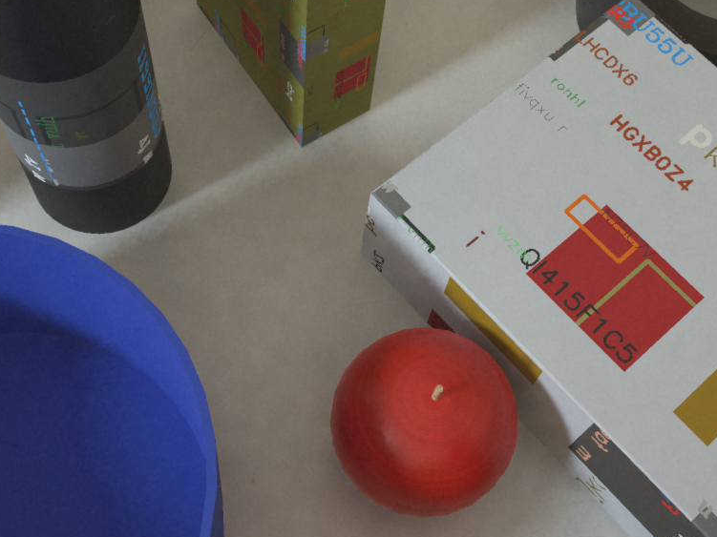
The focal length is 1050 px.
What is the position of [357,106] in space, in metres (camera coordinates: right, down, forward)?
(0.000, -0.072, 0.466)

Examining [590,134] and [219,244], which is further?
[219,244]

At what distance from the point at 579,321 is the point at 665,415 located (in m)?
0.04

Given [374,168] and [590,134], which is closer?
[590,134]

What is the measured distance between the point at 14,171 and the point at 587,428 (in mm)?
263

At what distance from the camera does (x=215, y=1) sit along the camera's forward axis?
46.6 cm

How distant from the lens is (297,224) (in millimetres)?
453

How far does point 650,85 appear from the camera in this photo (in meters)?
0.42

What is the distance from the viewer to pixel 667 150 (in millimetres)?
413

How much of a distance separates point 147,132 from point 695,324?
0.22m

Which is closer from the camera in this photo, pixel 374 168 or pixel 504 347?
pixel 504 347

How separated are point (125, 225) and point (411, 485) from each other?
0.17 metres

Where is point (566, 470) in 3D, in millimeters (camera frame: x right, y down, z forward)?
(83, 80, 418)

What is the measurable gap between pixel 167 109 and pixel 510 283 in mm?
182

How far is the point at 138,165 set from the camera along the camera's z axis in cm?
41.1

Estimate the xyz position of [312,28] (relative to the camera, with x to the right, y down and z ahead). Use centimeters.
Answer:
(-1.7, -8.9, 38.9)

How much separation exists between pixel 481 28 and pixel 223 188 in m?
0.15

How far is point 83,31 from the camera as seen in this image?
0.32 metres

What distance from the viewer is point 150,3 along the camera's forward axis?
0.49m

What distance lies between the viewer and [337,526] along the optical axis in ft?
1.32

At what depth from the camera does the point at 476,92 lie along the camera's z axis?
486mm
